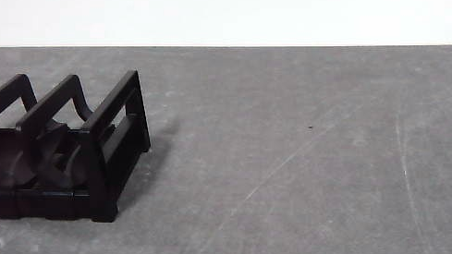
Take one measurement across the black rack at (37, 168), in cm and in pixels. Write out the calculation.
Physical size: about 10.2 cm
Edge pixels: (53, 90), (53, 218)
Size in pixels = 218 - 90 = 128 px
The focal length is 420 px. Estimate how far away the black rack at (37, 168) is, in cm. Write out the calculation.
Depth = focal length * physical size / size in pixels = 420 * 10.2 / 128 = 33.5 cm
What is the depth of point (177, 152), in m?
0.41
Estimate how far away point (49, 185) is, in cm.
31.8
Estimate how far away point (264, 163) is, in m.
0.39
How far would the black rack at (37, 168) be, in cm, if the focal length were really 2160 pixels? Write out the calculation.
Depth = focal length * physical size / size in pixels = 2160 * 10.2 / 128 = 172.1 cm
